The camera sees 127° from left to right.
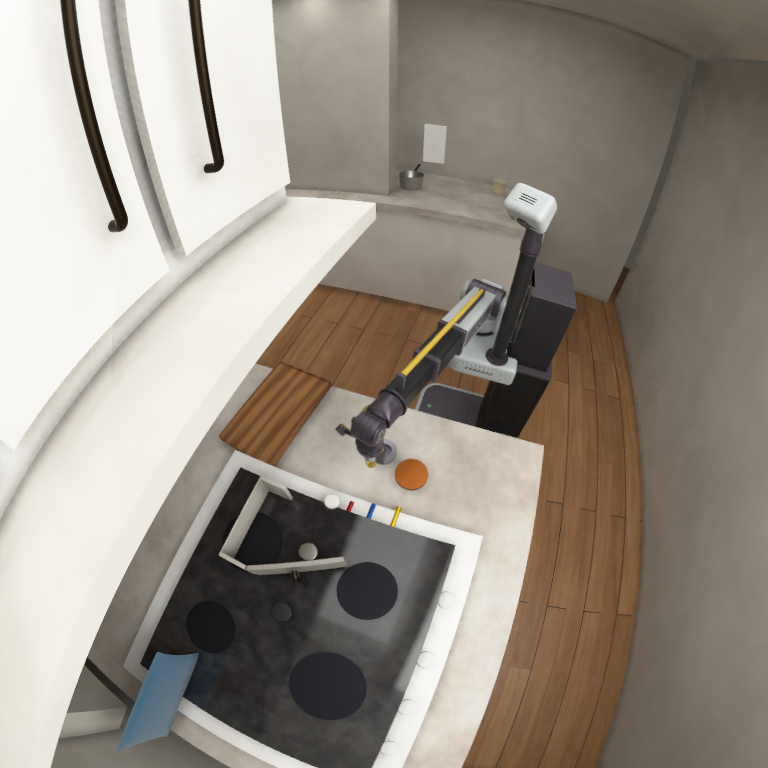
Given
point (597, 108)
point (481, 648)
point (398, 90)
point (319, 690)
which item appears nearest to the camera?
point (319, 690)

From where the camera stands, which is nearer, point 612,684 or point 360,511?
point 360,511

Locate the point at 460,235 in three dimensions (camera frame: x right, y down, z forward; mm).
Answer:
(550, -1067, 2303)

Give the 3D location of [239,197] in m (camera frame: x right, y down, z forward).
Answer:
(-0.259, -0.334, 0.525)

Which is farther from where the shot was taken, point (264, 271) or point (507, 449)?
point (507, 449)

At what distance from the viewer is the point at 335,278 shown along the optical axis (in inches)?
118.55

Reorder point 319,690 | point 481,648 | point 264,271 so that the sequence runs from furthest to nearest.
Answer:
point 481,648 → point 319,690 → point 264,271

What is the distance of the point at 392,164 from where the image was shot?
7.341 ft

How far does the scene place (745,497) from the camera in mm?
881

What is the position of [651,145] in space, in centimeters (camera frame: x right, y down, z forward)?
(223.8, -199.5, 179.8)

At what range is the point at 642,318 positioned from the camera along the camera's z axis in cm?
240.5

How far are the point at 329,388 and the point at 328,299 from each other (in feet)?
6.58

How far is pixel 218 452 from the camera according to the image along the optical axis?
105.2cm

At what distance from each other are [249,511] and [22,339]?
2.405 feet

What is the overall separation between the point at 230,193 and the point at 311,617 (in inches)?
37.18

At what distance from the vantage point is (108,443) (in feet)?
1.05

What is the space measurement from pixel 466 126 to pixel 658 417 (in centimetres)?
277.9

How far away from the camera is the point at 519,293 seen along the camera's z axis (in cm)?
99.2

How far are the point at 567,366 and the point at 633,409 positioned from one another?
0.66 meters

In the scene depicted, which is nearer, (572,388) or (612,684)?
(612,684)

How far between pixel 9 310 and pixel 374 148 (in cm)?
250.5

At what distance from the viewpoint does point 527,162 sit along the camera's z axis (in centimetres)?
243.1

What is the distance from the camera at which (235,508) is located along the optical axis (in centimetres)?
90.1
